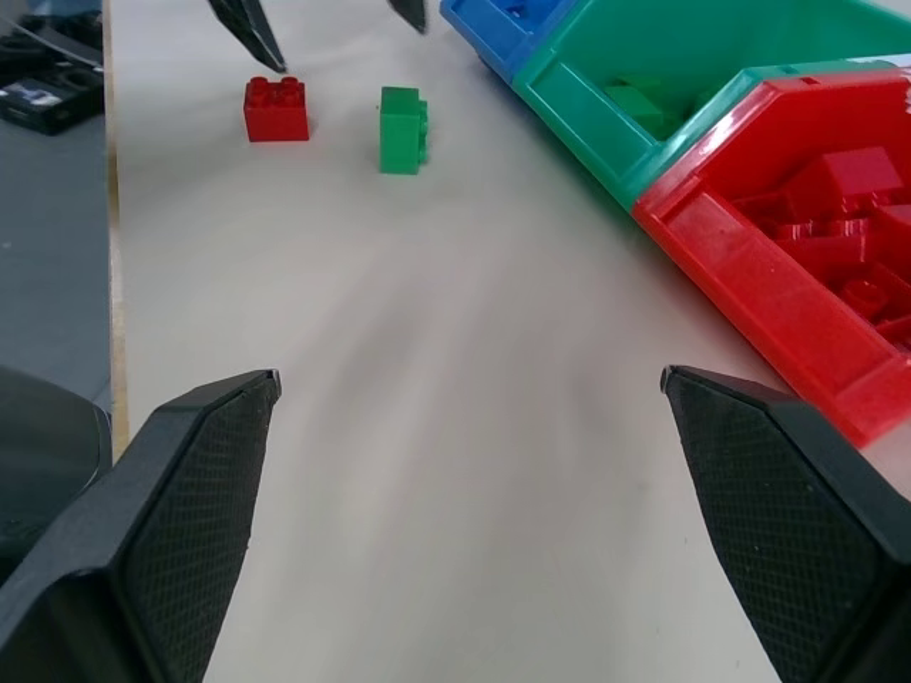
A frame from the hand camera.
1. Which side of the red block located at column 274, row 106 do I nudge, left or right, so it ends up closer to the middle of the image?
left
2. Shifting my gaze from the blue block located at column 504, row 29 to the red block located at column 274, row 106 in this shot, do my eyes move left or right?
left
